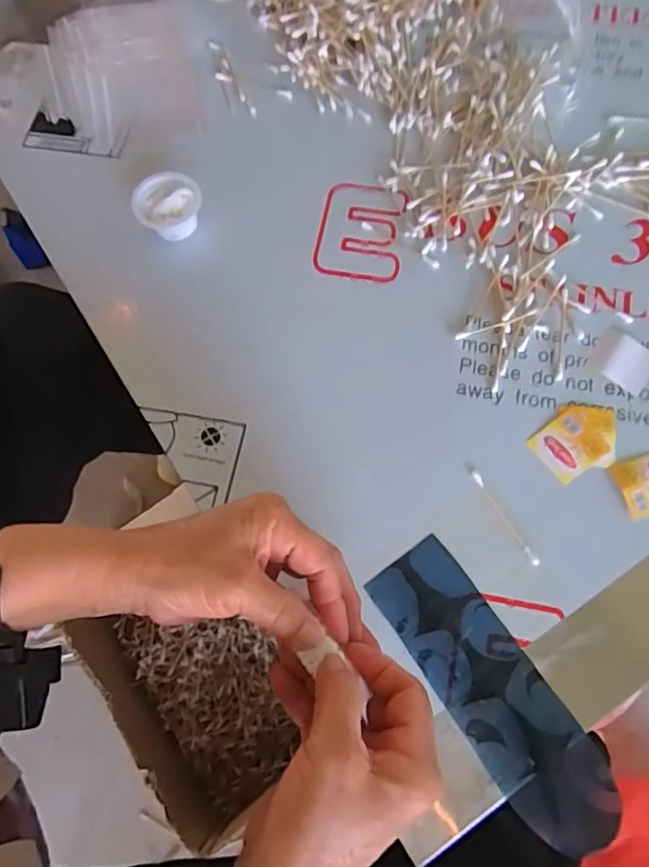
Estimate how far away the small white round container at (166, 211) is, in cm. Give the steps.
Edges: (131, 205), (201, 205)
Real span ~ 5.8 cm
Span in the image = 201 - 131 = 70 px
Focal length ~ 570 px
Depth = focal length * real span / span in the image = 570 * 5.8 / 70 = 47.2 cm
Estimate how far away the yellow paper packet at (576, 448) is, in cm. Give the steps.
Edges: (526, 443), (616, 443)
Real span ~ 6.4 cm
Span in the image = 616 - 526 = 90 px
Depth = focal length * real span / span in the image = 570 * 6.4 / 90 = 40.5 cm
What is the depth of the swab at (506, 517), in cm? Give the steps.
Edges: (466, 465), (538, 566)
Real span ~ 8.3 cm
Span in the image = sqrt((538 - 466)**2 + (566 - 465)**2) = 124 px
Depth = focal length * real span / span in the image = 570 * 8.3 / 124 = 38.2 cm
